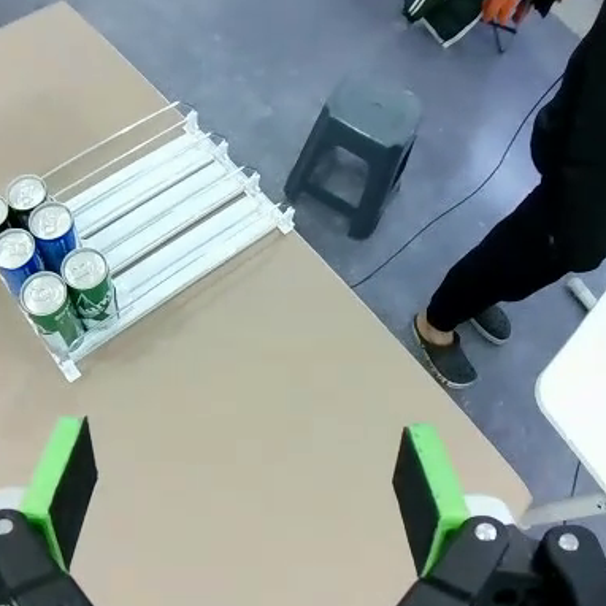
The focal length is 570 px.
### Tell which is farther away: the grey stool or the dispenser.
The grey stool.

### For a 66cm opening, is the grey stool narrow enough?
Yes.

